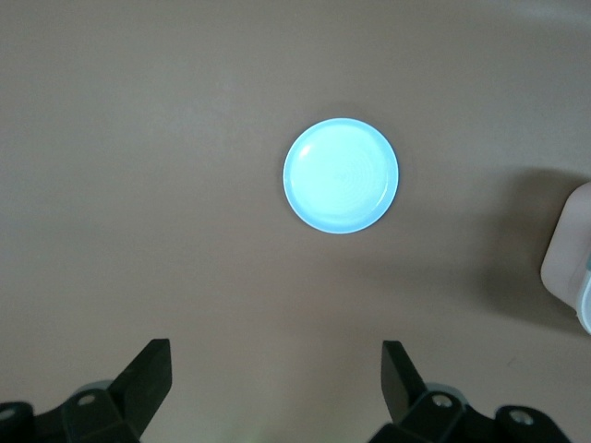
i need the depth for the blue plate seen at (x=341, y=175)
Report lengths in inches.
23.3 in.
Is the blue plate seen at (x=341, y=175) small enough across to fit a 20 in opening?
Yes
